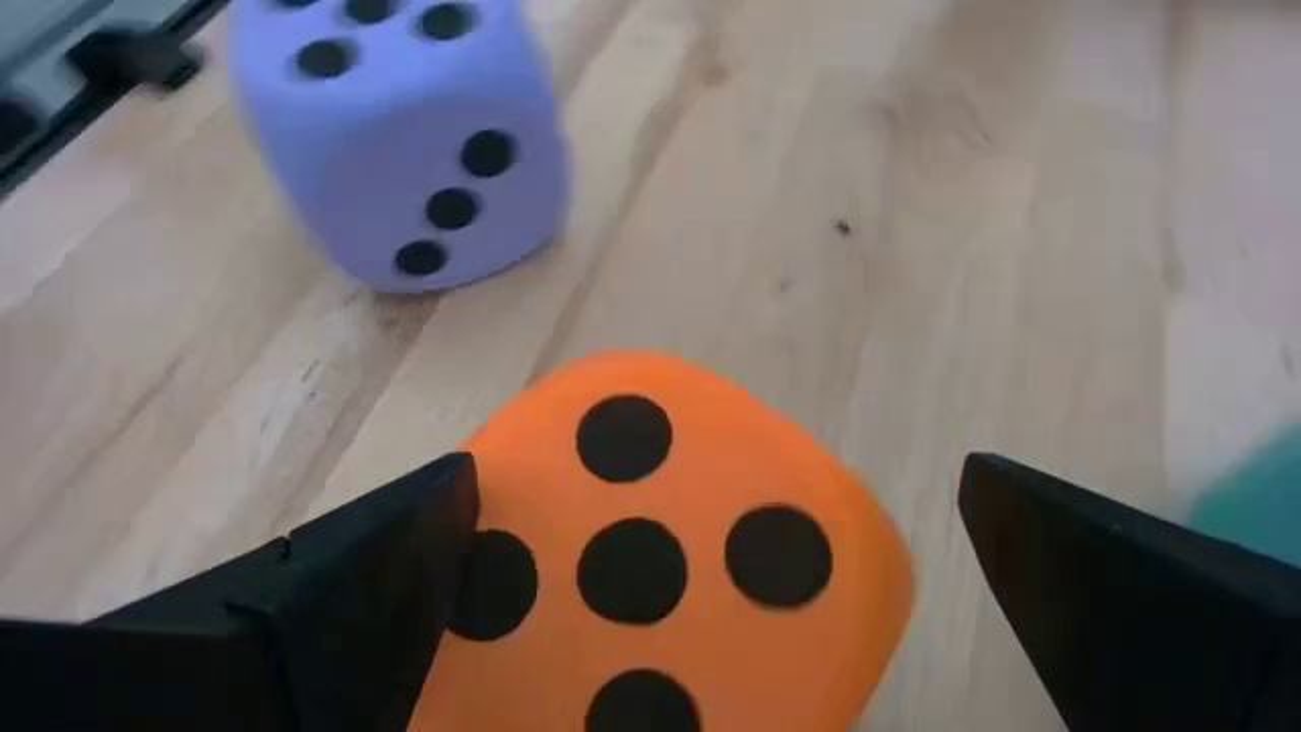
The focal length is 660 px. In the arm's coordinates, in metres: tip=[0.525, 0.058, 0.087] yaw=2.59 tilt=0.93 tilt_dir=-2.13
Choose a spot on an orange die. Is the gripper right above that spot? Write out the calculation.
Orange die: at (684, 602)
Spot straight below the gripper: (722, 484)
Gap right in the picture ≈ -0.007 m
Gap up in the picture ≈ -0.021 m
Picture right, in the arm's axes = (cos(yaw), sin(yaw)) = (cos(2.59), sin(2.59)) = (-0.852, 0.524)
Picture up, in the arm's axes = (-sin(yaw), cos(yaw)) = (-0.524, -0.852)
Move = gap right × picture right + gap up × picture up = -0.007 × (-0.852, 0.524) + (-0.021) × (-0.524, -0.852) = (0.017, 0.014) m
Goal = tip + move = (0.525, 0.058) + (0.017, 0.014) = (0.542, 0.072) m
Length of the move = √(0.017² + 0.014²) = 0.022 m
Lined up (within 0.02 m)? 0.022 ≥ 0.02, so no
